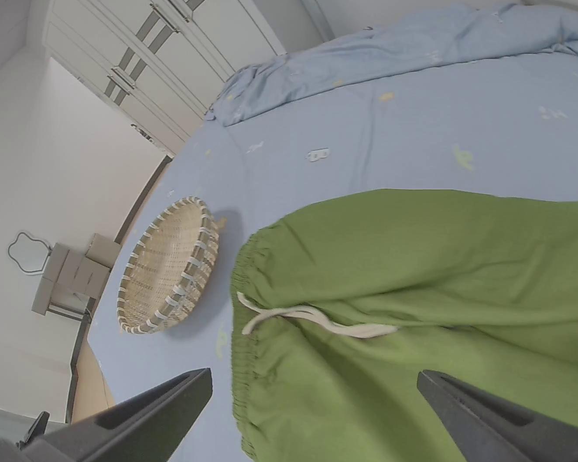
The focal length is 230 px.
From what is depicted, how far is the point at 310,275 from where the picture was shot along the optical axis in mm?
216

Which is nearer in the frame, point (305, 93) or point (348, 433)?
point (348, 433)

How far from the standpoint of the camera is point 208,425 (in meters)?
0.247

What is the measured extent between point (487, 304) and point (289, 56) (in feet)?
3.276

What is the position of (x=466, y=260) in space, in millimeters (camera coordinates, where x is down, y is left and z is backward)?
(19, -133, -140)

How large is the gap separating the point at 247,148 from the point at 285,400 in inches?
22.88

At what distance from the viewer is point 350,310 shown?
0.623 ft

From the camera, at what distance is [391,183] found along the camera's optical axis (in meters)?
0.291

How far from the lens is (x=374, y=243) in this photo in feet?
0.593

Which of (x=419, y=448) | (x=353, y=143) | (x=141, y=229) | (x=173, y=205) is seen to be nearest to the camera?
(x=419, y=448)

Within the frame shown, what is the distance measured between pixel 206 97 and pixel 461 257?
171.2 cm

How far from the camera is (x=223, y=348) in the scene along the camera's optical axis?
304 millimetres

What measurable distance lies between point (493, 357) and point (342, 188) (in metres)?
0.280

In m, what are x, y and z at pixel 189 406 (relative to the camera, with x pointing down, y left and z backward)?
(0.063, 0.039, -0.065)

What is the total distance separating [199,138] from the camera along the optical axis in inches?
39.61

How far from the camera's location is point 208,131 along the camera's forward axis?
982 millimetres

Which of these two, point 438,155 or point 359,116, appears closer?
point 438,155

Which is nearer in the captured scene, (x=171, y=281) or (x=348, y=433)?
(x=348, y=433)

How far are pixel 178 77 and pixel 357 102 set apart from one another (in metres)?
1.419

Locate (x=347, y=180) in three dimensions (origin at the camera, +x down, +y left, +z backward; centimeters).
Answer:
(-7.8, -8.7, -33.8)

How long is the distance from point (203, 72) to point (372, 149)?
1.381 meters

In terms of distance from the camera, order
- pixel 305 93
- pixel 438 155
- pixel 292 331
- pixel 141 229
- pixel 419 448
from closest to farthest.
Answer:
pixel 419 448 → pixel 292 331 → pixel 438 155 → pixel 305 93 → pixel 141 229

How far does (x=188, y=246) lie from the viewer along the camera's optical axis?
496 millimetres
